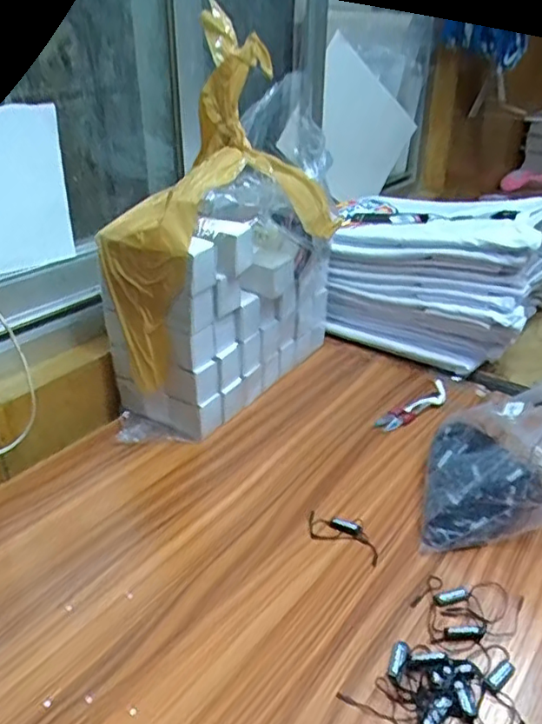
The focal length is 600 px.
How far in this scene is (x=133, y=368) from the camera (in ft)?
2.162

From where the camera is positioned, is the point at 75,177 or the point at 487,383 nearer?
the point at 487,383

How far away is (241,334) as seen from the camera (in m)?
0.678

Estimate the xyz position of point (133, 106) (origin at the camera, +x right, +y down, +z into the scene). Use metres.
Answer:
(-0.178, -0.329, 0.767)

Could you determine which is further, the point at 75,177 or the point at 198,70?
the point at 75,177

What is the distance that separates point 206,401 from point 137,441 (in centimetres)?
9.0

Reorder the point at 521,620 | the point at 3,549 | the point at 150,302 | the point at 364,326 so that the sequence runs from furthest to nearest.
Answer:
the point at 364,326
the point at 150,302
the point at 3,549
the point at 521,620

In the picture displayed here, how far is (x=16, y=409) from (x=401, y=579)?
1.342 feet

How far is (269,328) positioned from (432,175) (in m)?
0.882

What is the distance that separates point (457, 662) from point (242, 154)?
1.635 feet

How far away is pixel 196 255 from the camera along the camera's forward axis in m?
0.567

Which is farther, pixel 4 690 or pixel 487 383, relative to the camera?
pixel 487 383

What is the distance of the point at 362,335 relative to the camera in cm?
84.6

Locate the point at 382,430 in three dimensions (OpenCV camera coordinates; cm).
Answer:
(12.7, 7.8, 68.1)

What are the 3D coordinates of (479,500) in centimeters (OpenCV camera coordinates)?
(18.9, 12.6, 54.8)

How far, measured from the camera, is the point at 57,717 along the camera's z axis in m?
0.397

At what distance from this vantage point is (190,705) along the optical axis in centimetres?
40.4

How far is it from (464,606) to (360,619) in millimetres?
83

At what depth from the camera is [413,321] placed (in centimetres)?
79.1

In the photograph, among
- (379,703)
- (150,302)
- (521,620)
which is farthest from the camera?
(150,302)

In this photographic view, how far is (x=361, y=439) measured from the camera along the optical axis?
0.671 m

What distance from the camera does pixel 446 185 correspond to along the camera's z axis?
4.778 ft

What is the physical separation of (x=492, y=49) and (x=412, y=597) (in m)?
1.042
